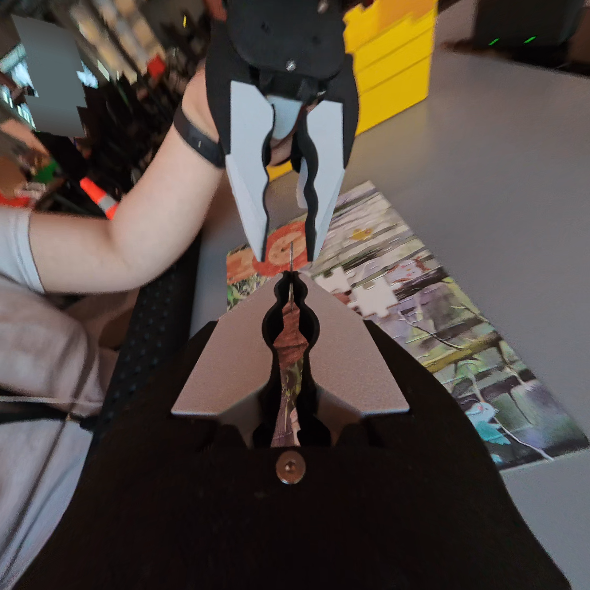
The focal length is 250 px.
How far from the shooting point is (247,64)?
0.143m

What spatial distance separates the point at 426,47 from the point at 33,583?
503 mm

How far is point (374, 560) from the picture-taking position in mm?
39

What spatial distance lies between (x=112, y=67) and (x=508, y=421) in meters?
6.372

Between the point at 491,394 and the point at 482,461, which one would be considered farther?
the point at 491,394

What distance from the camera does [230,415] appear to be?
0.064 m

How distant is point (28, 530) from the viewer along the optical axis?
0.229 metres

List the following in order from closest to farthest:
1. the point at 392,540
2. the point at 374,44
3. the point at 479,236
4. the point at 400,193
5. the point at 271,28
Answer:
the point at 392,540 < the point at 271,28 < the point at 479,236 < the point at 400,193 < the point at 374,44

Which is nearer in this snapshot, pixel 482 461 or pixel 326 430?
pixel 482 461

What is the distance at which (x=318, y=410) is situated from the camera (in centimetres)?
7.3

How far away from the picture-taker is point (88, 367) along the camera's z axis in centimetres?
32.4

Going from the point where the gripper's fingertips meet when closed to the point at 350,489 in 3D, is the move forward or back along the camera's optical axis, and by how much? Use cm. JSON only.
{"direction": "back", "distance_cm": 10.6}

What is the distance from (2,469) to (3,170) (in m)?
3.112

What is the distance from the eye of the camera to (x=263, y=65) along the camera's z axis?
142 mm

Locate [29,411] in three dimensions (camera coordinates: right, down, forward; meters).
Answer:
(-0.268, 0.118, 0.249)

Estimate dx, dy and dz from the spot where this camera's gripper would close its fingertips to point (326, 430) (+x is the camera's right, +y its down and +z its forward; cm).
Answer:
(2.4, 11.0, 2.3)

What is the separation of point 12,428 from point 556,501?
0.420 m

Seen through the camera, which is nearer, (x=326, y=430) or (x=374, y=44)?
(x=326, y=430)

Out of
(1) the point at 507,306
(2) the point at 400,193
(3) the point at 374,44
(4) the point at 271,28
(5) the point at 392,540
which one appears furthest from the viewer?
(3) the point at 374,44

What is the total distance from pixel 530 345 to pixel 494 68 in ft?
1.319

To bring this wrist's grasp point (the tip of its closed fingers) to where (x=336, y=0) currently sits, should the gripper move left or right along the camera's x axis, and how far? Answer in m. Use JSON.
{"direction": "right", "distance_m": 0.026}

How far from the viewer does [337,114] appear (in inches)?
6.31

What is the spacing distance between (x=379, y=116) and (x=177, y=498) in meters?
0.473

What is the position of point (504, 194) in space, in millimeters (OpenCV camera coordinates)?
(189, -91, 223)

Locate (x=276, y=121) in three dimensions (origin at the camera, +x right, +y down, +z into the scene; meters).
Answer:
(-0.013, -0.124, 0.177)

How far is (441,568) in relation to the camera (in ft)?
0.126

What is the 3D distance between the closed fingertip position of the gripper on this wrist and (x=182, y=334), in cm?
20.1
